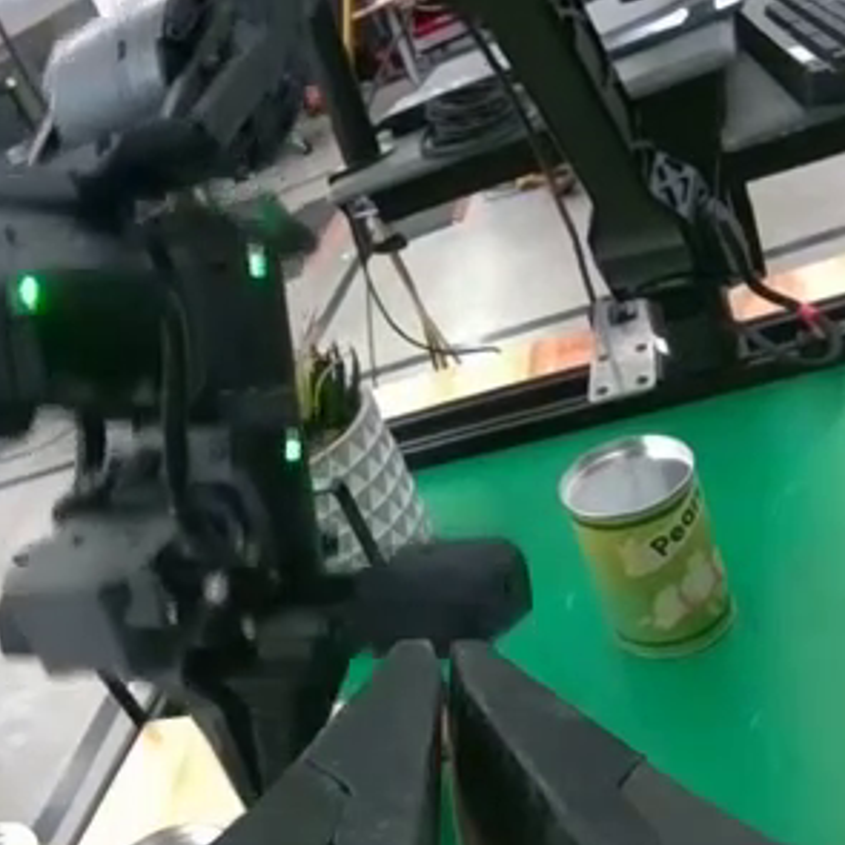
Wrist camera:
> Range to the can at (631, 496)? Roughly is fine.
481 millimeters.
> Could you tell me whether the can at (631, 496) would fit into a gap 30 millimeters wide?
Nope.
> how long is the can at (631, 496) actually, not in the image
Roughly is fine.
118 millimeters.
